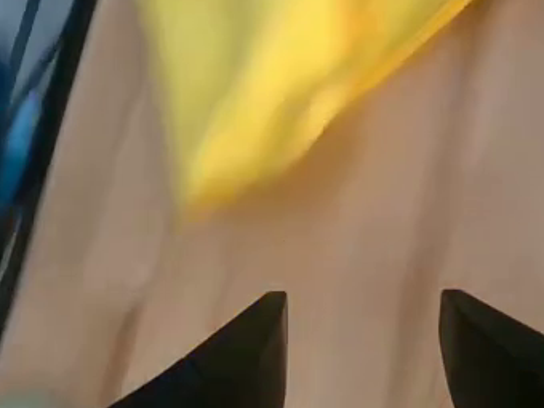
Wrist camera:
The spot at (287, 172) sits 0.221 m from the camera.
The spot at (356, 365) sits 0.189 m from the camera.
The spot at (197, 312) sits 0.231 m from the camera.
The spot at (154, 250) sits 0.251 m from the camera.
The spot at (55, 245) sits 0.288 m from the camera.
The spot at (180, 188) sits 0.249 m from the camera.
